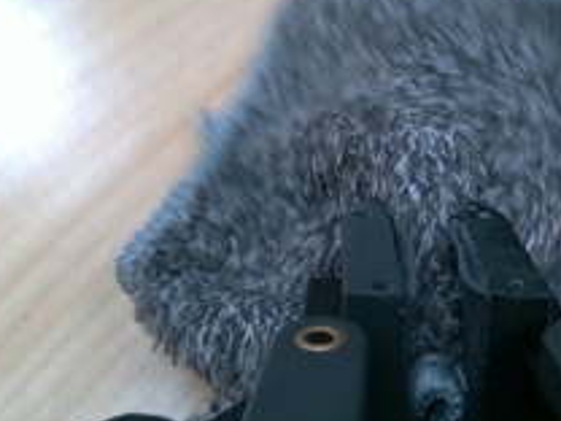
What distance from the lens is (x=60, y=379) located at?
5.21 inches

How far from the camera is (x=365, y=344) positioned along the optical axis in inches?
2.81

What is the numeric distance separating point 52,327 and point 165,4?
0.115 m

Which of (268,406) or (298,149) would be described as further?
(298,149)

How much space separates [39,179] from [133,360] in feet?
0.205

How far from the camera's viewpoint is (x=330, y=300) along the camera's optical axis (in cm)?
8.9

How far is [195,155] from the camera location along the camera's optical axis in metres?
0.164

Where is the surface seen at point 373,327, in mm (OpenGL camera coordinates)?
(13, -16, -78)

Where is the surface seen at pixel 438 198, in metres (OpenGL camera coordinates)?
(0.030, 0.002, -0.107)

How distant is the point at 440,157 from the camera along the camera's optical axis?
0.387ft

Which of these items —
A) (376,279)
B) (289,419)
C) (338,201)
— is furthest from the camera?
(338,201)

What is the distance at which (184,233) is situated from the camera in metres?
0.133

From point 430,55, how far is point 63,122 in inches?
4.15

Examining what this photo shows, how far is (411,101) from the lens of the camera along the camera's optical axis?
0.144 m

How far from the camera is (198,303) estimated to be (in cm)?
11.5

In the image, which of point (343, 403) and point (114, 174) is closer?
point (343, 403)

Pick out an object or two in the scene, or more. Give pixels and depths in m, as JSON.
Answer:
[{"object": "cloth", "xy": [438, 106], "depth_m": 0.141}]

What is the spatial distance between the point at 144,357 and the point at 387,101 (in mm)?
83
